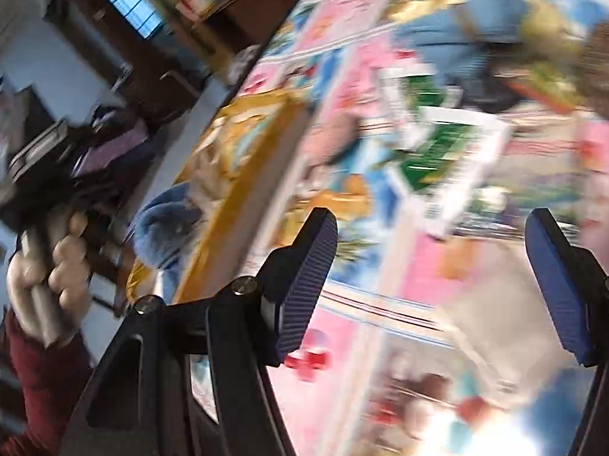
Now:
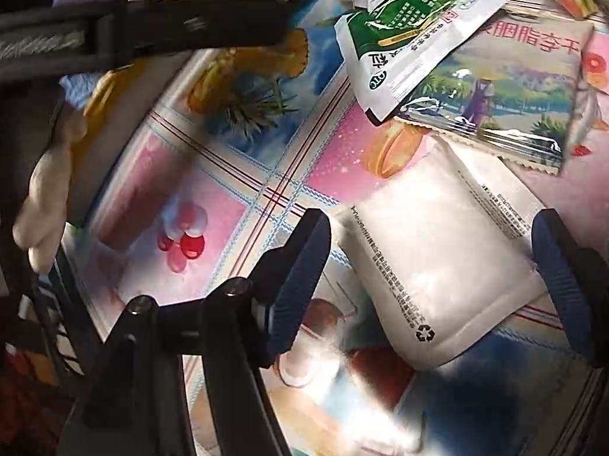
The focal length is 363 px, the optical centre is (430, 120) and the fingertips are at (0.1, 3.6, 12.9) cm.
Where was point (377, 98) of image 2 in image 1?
[436, 224]
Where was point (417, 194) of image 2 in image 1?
[483, 289]
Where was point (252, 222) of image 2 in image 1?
[366, 333]
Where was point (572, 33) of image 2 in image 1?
[566, 133]
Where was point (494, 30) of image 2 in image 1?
[508, 151]
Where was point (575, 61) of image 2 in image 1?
[572, 158]
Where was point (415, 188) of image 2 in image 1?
[481, 285]
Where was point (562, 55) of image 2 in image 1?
[562, 156]
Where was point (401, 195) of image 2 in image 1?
[474, 290]
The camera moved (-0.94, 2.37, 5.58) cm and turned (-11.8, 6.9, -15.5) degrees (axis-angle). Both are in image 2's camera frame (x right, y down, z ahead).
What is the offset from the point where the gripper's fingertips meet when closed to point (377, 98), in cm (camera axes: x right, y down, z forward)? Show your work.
Same point in image 1: (436, 224)
Lens distortion: too large to triangulate
Depth by eye ≈ 16.0 cm
Right of the camera = (x - centre x) * depth / focal length = (377 - 430) * 16.0 / 363 = -2.3 cm
Down from the camera = (y - centre y) * depth / focal length = (98 - 120) * 16.0 / 363 = -1.0 cm
From the fingertips = (right, down, depth) - fingertips = (-2.3, -1.0, 16.0) - (0.1, 3.6, 12.9) = (-2.4, -4.6, 3.1) cm
If I closed now, would that point be between the fingertips? no
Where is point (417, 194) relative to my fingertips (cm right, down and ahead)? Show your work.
Same point in image 1: (483, 289)
Lens distortion: significant, but it mostly cancels in the depth
Corrected for the turn = (483, 289) rotated by (11.8, -6.9, 15.5) degrees = (403, 207)
Parallax in x = 403 - 417 = -14 px
Pixels from centre = 403 - 430 = -27 px
Depth = (focal length * move right - pixels from centre * move ahead) / parallax = (363 * (-0.94) - (-27) * 5.58) / (-14) = (-341.22 - (-150.66)) / (-14) = -190.56 / (-14) = 13.6 cm
Right of the camera = (x - centre x) * depth / focal length = (417 - 430) * 13.6 / 363 = -0.5 cm
Down from the camera = (y - centre y) * depth / focal length = (194 - 120) * 13.6 / 363 = 2.8 cm
From the fingertips = (right, down, depth) - fingertips = (-0.5, 2.8, 13.6) - (0.1, 3.6, 12.9) = (-0.6, -0.8, 0.7) cm
If I closed now, would that point be between the fingertips? maybe
